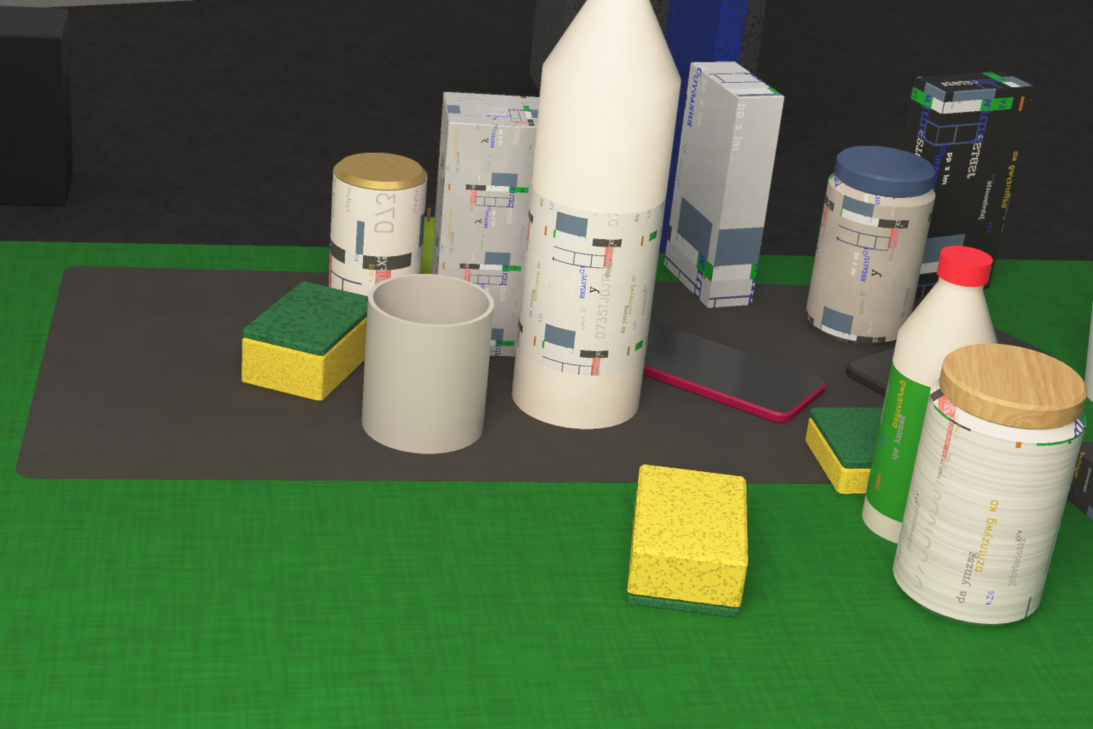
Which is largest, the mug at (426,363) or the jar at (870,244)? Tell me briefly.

The jar, at its longest.

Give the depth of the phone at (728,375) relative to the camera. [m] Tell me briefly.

1.3 metres from the camera.

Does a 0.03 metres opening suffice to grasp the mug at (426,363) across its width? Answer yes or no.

No.

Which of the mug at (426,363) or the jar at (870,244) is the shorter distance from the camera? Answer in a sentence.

That's the mug.

